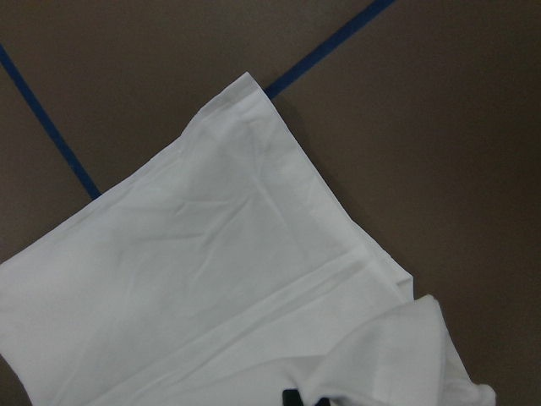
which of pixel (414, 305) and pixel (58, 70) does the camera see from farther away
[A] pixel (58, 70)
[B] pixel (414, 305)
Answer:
[A]
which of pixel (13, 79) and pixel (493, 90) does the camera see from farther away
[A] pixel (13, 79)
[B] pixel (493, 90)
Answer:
[A]
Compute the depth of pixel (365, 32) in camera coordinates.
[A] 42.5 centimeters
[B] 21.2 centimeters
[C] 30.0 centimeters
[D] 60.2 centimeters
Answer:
[C]
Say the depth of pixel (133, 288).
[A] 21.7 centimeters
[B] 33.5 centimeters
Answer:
[B]
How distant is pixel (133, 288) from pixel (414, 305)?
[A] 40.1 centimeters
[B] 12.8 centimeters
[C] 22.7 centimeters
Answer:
[C]
